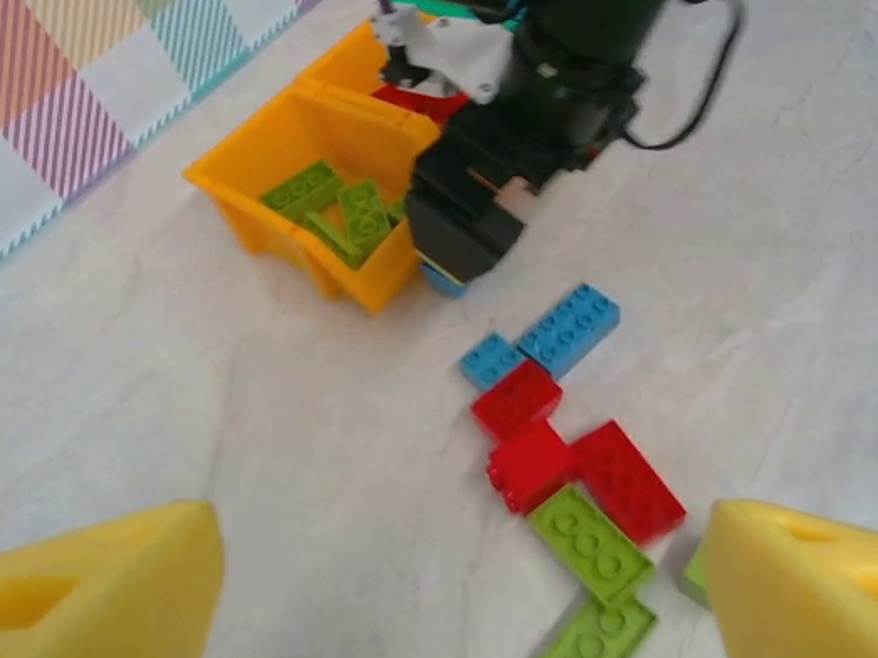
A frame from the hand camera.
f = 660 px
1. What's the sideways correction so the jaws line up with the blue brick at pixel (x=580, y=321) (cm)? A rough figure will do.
Something like 8 cm right.
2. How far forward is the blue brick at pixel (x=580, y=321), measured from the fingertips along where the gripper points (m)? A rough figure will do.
Close to 0.29 m.
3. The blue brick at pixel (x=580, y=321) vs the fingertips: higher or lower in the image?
The blue brick at pixel (x=580, y=321) is higher in the image.
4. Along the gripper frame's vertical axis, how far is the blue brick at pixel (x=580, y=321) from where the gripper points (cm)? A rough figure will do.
The gripper's vertical error to the blue brick at pixel (x=580, y=321), expressed in its own frame, is 13 cm down.
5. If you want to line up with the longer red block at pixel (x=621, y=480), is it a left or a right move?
From what I can see, right.
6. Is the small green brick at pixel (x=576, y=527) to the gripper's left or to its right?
Right, that's it.
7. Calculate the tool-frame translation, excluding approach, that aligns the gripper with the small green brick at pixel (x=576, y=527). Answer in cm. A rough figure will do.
It's 6 cm right and 19 cm down in the gripper's frame.
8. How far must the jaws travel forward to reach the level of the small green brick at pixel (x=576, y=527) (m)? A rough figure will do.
0.19 m in the pointing direction.
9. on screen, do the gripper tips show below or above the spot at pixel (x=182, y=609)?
The gripper tips appear above the spot at pixel (x=182, y=609) in the image.
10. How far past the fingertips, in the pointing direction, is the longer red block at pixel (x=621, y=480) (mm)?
Still 202 mm.
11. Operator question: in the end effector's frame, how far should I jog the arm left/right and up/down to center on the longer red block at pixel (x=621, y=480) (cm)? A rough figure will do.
In gripper coordinates, pointing the fingers straight at the longer red block at pixel (x=621, y=480) calls for a shift of 9 cm right and 18 cm down.
